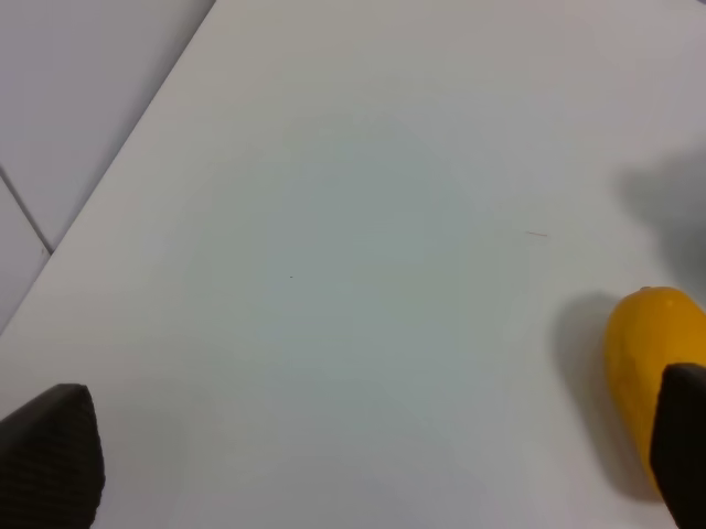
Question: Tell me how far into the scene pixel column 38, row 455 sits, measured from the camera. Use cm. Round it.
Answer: I'd estimate 10 cm.

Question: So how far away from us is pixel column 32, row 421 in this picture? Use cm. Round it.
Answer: Close to 10 cm.

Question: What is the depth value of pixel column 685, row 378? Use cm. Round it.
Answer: 12 cm or so.

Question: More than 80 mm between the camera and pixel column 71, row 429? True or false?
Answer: True

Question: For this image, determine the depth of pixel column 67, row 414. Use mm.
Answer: Somewhere near 107 mm.

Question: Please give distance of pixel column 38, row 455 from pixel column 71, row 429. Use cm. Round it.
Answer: About 1 cm, straight-line.

